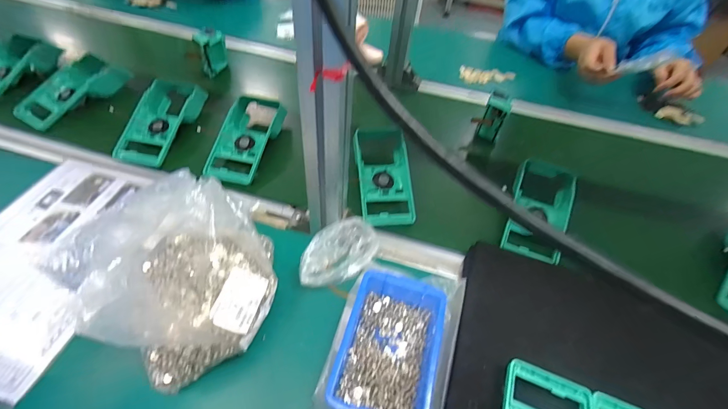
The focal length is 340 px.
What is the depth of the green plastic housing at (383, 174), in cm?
55.1
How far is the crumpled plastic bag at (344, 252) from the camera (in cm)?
44.1
